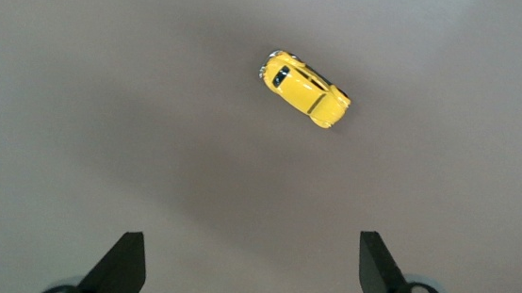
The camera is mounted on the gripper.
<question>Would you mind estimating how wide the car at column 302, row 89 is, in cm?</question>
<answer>About 4.5 cm, judging by the image.</answer>
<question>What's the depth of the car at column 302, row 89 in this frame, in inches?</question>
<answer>Roughly 15.6 in.</answer>
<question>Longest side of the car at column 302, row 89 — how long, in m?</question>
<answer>About 0.107 m, I think.</answer>
